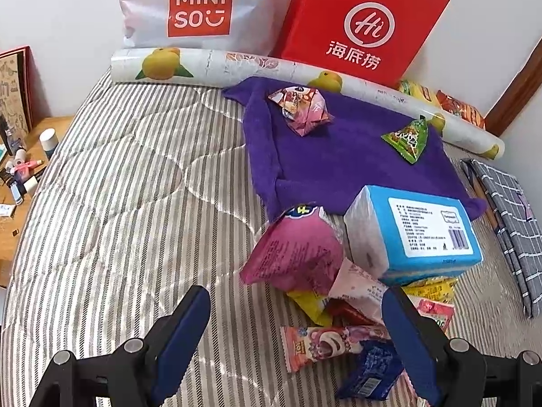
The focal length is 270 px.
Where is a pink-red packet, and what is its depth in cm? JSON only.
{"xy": [299, 251], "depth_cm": 20.0}
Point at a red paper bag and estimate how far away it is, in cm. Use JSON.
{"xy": [361, 17], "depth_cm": 33.3}
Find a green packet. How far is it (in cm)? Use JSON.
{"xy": [411, 140], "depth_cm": 40.2}
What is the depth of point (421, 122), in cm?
40.0
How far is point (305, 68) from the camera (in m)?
0.363
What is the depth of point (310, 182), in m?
0.313
